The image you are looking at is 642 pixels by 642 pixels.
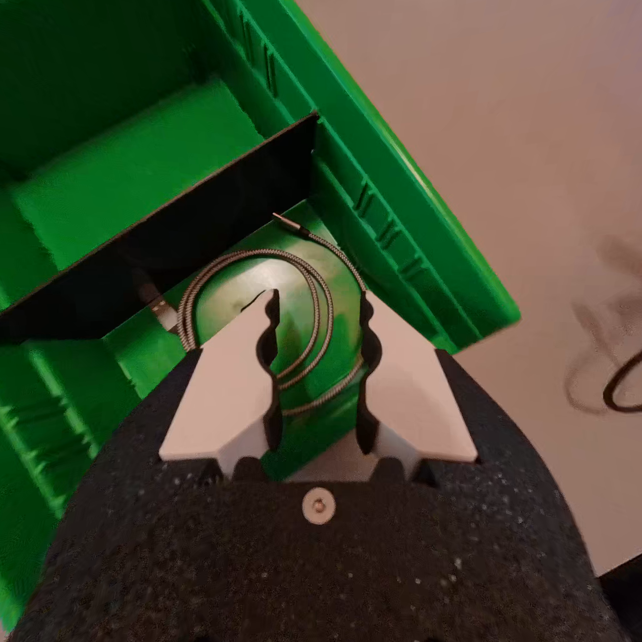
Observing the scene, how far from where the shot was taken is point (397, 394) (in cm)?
7.7

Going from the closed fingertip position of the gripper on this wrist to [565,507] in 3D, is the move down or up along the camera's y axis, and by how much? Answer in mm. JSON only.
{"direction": "down", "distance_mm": 52}

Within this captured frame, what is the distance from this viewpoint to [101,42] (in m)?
0.169

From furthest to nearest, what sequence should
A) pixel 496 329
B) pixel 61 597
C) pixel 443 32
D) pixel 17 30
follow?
1. pixel 443 32
2. pixel 17 30
3. pixel 496 329
4. pixel 61 597

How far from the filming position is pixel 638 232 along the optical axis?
0.226 metres

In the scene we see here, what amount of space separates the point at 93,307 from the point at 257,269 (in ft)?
0.336

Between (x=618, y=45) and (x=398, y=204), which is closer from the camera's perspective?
(x=398, y=204)

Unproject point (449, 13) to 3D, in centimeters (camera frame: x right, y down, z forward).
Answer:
(11.4, -27.1, 23.8)

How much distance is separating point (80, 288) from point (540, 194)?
13.06 inches

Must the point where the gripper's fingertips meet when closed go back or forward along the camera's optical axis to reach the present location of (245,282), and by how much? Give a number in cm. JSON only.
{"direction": "forward", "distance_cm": 5.2}

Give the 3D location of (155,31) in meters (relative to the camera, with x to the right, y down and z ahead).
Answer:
(-0.110, -0.193, 0.179)

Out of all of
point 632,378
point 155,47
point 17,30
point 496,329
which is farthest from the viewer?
point 632,378

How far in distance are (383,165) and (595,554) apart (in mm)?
312

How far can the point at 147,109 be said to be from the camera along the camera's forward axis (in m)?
0.213

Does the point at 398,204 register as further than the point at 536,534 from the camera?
Yes

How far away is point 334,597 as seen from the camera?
0.040 m

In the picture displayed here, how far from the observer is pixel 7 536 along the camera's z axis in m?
0.099

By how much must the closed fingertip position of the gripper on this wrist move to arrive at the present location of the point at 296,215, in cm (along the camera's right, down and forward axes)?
(-2.0, -6.8, 5.8)

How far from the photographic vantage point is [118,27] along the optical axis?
6.60 inches

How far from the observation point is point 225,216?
166mm

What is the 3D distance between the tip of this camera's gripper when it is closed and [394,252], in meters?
0.049

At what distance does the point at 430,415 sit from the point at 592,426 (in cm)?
23.6

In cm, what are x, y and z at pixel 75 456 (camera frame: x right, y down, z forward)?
(-12.2, 6.7, 13.3)

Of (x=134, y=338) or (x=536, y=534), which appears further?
(x=134, y=338)

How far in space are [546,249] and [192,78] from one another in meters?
0.318

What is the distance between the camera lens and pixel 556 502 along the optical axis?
54mm

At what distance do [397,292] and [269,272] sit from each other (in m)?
0.097
